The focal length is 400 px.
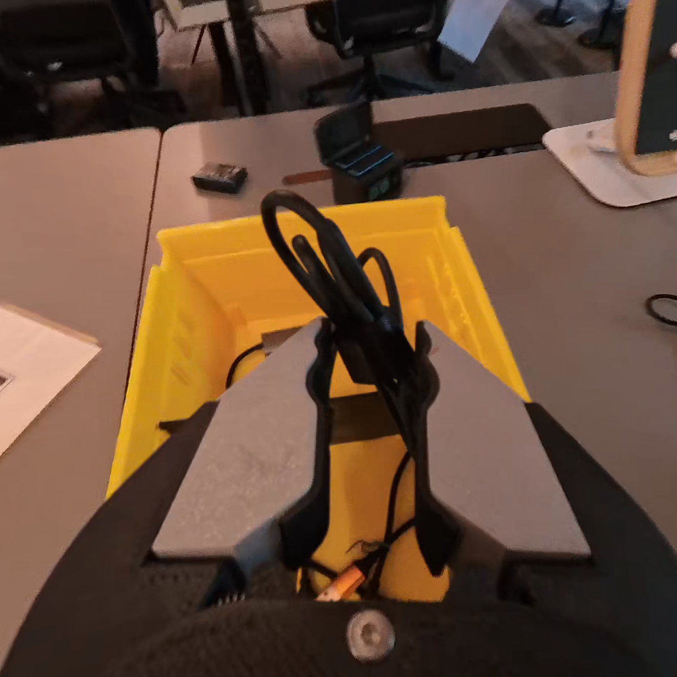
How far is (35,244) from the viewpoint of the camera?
473 mm

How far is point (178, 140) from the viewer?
579 millimetres

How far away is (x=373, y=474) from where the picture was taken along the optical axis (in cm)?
28.1

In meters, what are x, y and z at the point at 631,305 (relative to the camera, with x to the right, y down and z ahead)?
(0.277, -0.030, 0.351)

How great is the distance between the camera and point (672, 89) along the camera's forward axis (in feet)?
1.04

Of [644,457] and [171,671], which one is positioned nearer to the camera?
[171,671]

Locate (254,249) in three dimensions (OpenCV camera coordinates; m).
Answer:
(-0.063, -0.067, 0.319)

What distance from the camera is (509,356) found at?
21.5 centimetres

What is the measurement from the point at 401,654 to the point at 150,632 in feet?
0.11

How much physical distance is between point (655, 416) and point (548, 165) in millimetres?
340

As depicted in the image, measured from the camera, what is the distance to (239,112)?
213.4cm

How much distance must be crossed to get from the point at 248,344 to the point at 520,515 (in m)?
0.32

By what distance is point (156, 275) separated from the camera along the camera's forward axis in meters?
0.28

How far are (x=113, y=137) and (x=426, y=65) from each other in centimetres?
239.9

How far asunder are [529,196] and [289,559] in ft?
1.62

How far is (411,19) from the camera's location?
1642mm

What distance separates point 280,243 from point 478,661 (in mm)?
117

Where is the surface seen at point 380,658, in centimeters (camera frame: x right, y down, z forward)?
(0.5, 4.0, 4.6)

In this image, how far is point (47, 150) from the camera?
1.924 feet
